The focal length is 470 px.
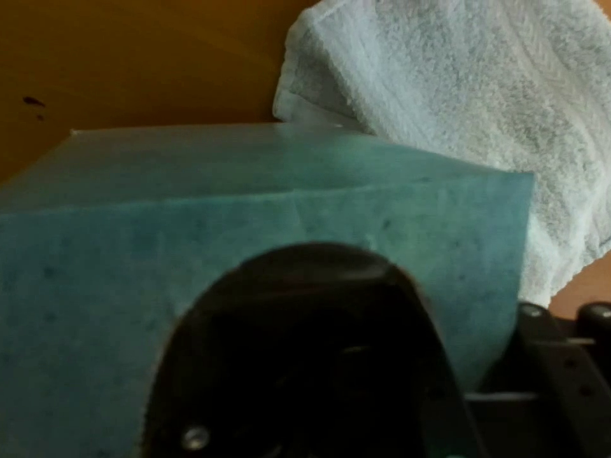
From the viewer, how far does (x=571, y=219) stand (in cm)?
24.6

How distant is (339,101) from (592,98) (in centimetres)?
13.3

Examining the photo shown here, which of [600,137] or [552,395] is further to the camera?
[600,137]

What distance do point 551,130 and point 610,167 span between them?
4.6cm

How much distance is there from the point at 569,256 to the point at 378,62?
0.521 ft

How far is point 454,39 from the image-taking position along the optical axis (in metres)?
0.229

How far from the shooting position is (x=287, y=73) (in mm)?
230

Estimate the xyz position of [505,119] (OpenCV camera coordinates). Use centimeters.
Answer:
(10.5, -5.7, 23.7)

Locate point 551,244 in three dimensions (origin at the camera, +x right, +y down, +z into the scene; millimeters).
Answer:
(136, 9, 247)

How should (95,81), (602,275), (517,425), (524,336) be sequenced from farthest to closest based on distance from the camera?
(602,275), (95,81), (524,336), (517,425)

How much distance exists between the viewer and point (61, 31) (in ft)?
0.698

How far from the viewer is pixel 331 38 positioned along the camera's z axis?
0.214 metres

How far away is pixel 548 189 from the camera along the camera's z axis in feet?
0.779

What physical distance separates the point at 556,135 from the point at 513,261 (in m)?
0.166

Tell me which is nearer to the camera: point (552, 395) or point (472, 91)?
point (552, 395)

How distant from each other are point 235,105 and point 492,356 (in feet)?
0.567

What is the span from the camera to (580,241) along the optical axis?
264 mm

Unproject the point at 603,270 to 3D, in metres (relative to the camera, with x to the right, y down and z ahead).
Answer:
(0.205, 0.028, 0.305)

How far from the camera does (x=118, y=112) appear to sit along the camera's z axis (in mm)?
227

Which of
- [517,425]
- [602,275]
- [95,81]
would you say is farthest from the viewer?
[602,275]

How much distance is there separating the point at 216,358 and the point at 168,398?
0.012 meters

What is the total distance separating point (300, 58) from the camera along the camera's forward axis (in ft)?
0.747

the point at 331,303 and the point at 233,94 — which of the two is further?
the point at 233,94
